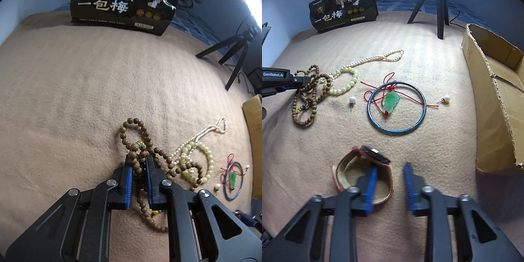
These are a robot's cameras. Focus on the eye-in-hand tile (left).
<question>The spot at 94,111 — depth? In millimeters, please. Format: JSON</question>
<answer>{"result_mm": 134}</answer>
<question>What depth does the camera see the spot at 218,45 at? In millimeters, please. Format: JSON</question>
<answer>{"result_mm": 197}</answer>
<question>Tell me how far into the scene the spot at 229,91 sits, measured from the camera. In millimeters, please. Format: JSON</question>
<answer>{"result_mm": 235}</answer>
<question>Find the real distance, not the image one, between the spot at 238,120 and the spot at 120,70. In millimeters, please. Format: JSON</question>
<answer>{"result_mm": 273}</answer>
